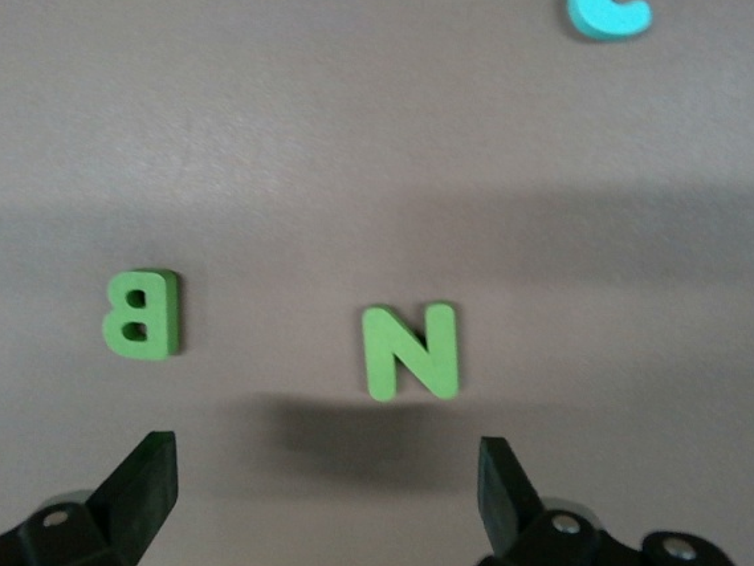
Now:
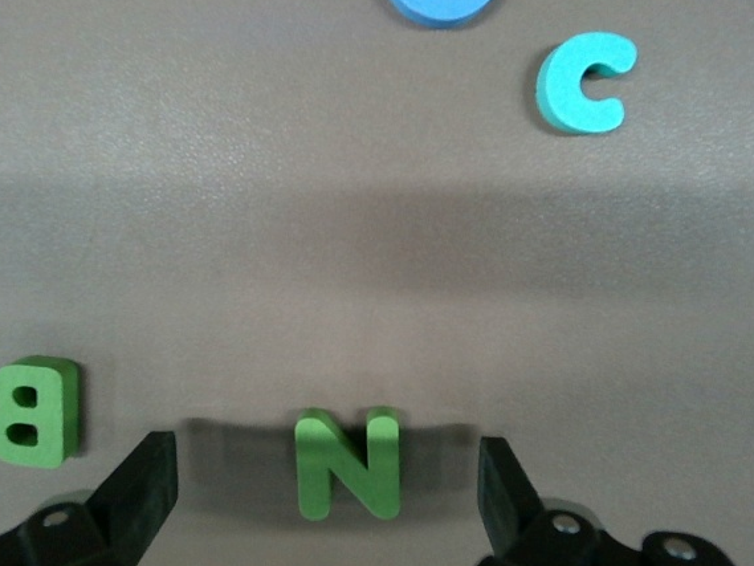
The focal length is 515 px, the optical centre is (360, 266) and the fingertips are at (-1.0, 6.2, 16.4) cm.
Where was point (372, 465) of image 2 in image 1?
[431, 348]
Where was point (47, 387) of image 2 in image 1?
[153, 290]
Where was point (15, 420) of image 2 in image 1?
[128, 319]
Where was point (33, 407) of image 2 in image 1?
[143, 308]
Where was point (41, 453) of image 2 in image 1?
[150, 348]
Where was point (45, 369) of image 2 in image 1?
[152, 274]
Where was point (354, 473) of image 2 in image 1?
[416, 357]
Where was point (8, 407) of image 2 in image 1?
[123, 308]
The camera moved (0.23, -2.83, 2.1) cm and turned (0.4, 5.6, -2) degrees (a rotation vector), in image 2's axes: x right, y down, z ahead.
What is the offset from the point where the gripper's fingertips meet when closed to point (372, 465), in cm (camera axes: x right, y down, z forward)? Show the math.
In image 1: (431, 348)
Lens distortion: small
With the camera's turn undone = (431, 348) rotated by (-0.4, -5.6, 2) degrees = (377, 353)
Parallax in y = 353 - 465 = -112 px
Pixels from centre = 353 - 266 = 87 px
Depth = (focal length × move down - pixels from centre × move ahead) / parallax = (515 × (-2.83) - 87 × 2.1) / (-112) = (-1457.45 - 182.7) / (-112) = -1640.15 / (-112) = 14.6 cm
Right of the camera = (x - centre x) × depth / focal length = (372 - 360) × 14.6 / 515 = 0.3 cm
Down from the camera = (y - centre y) × depth / focal length = (465 - 266) × 14.6 / 515 = 5.6 cm
Offset = (right, down, depth) - fingertips = (0.3, 5.6, 14.6) - (-1.0, 6.2, 16.4) = (1.3, -0.6, -1.8) cm
Between the fingers? yes
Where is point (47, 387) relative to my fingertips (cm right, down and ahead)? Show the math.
In image 1: (153, 290)
Lens distortion: small
With the camera's turn undone = (153, 290) rotated by (-0.4, -5.6, 2) degrees = (91, 286)
Parallax in y = 286 - 387 = -101 px
Pixels from centre = 286 - 266 = 20 px
Depth = (focal length × move down - pixels from centre × move ahead) / parallax = (515 × (-2.83) - 20 × 2.1) / (-101) = (-1457.45 - 42) / (-101) = -1499.45 / (-101) = 14.8 cm
Right of the camera = (x - centre x) × depth / focal length = (47 - 360) × 14.8 / 515 = -9.0 cm
Down from the camera = (y - centre y) × depth / focal length = (387 - 266) × 14.8 / 515 = 3.5 cm
Offset = (right, down, depth) - fingertips = (-9.0, 3.5, 14.8) - (-1.0, 6.2, 16.4) = (-8.0, -2.7, -1.6) cm
Between the fingers? no
